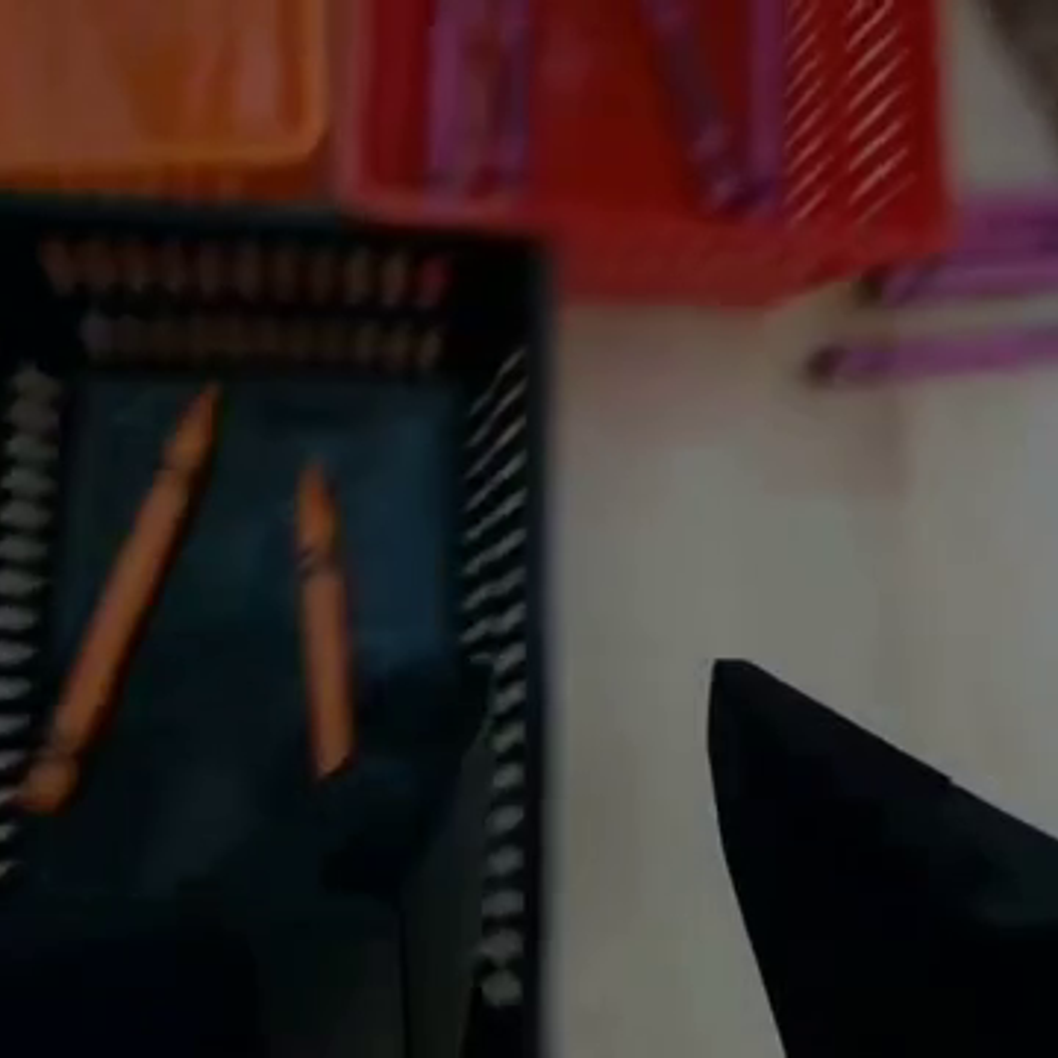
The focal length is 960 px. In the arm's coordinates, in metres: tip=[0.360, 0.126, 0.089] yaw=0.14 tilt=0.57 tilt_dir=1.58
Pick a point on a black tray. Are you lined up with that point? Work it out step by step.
Black tray: pixel (83, 307)
Where the gripper would land: (561, 709)
Offset right in the image ≈ -0.090 m
Offset up in the image ≈ 0.078 m
Image right, in the arm's axes = (cos(yaw), sin(yaw)) = (cos(0.14), sin(0.14)) = (0.990, 0.140)
Image up, in the arm's axes = (-sin(yaw), cos(yaw)) = (-0.140, 0.990)
Move = offset right * image right + offset up * image up = -0.090 * (0.990, 0.140) + 0.078 * (-0.140, 0.990) = (-0.100, 0.065) m
Target = tip + move = (0.360, 0.126) + (-0.100, 0.065) = (0.260, 0.191) m
Distance to move = sqrt((-0.100)^2 + 0.065^2) = 0.119 m
Lined up (within 0.02 m)? 0.119 >= 0.02, so no
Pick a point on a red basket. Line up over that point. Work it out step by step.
Red basket: pixel (627, 224)
Where the gripper would land: (561, 709)
Offset right in the image ≈ 0.012 m
Offset up in the image ≈ 0.084 m
Image right, in the arm's axes = (cos(yaw), sin(yaw)) = (cos(0.14), sin(0.14)) = (0.990, 0.140)
Image up, in the arm's axes = (-sin(yaw), cos(yaw)) = (-0.140, 0.990)
Move = offset right * image right + offset up * image up = 0.012 * (0.990, 0.140) + 0.084 * (-0.140, 0.990) = (0.000, 0.085) m
Target = tip + move = (0.360, 0.126) + (0.000, 0.085) = (0.360, 0.211) m
Distance to move = sqrt(0.000^2 + 0.085^2) = 0.085 m
Lined up before the move (within 0.02 m)? 0.085 >= 0.02, so no
